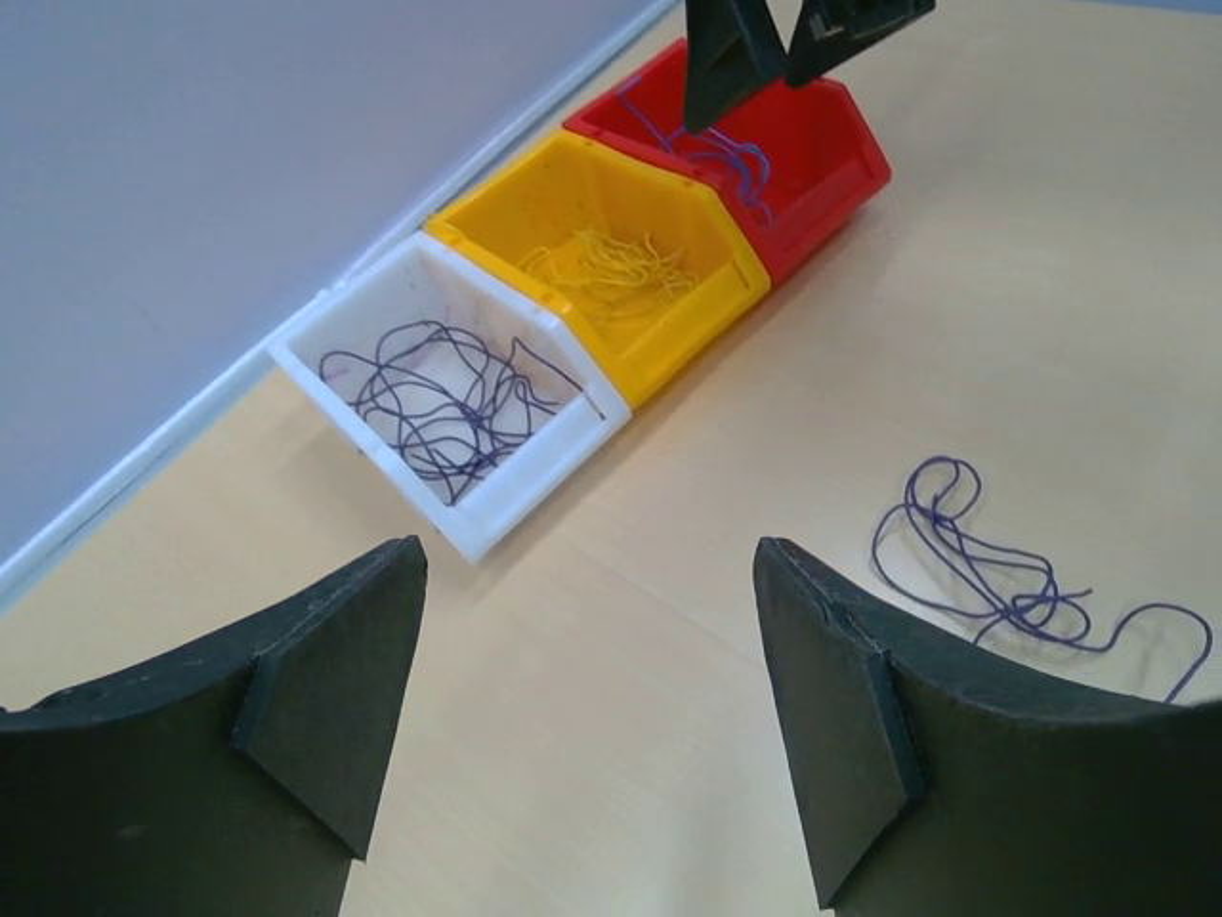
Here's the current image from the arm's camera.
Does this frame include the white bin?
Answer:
yep
